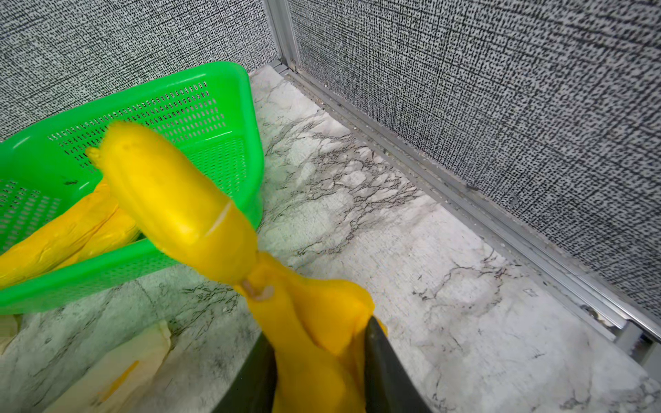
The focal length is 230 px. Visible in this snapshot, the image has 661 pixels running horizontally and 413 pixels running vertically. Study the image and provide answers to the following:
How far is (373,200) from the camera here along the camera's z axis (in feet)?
0.96

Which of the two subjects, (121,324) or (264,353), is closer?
(264,353)

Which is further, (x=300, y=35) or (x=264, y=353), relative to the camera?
(x=300, y=35)

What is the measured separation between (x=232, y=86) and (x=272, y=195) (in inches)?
6.20

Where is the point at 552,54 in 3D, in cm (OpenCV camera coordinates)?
(18.8, -11.1, 18.8)

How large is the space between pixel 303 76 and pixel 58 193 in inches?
18.63

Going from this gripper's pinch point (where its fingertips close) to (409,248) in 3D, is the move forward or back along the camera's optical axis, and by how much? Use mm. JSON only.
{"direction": "forward", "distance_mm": 159}

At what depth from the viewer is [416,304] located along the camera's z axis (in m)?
0.22

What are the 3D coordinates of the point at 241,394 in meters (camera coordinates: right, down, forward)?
(-0.021, 0.047, 0.060)

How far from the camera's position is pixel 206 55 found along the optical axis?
46.3cm

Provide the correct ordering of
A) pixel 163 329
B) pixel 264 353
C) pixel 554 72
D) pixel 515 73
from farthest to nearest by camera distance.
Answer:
pixel 163 329 > pixel 515 73 > pixel 554 72 > pixel 264 353

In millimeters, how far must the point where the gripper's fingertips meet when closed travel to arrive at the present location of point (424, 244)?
194

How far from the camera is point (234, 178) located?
345 millimetres

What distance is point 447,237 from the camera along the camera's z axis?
25.3 centimetres

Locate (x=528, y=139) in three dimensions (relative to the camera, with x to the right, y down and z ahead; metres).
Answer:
(0.210, -0.058, 0.234)

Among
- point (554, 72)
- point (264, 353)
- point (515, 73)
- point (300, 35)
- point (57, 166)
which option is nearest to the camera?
point (264, 353)

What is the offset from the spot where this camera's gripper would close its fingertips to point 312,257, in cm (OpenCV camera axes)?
(-1.2, 1.1, 17.2)

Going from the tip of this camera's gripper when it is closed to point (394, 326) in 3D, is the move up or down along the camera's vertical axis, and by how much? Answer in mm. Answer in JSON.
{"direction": "down", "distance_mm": 60}

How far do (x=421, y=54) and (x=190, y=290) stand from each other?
1.263ft

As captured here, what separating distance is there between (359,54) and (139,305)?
44.8cm

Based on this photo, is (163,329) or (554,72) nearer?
(554,72)

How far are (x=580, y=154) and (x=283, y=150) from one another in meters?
0.33

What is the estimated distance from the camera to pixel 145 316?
0.26 metres

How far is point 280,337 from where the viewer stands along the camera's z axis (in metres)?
0.07

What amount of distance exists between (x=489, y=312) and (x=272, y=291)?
0.23 m

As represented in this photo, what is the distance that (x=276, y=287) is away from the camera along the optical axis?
0.08 metres

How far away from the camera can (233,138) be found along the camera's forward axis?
0.39 m
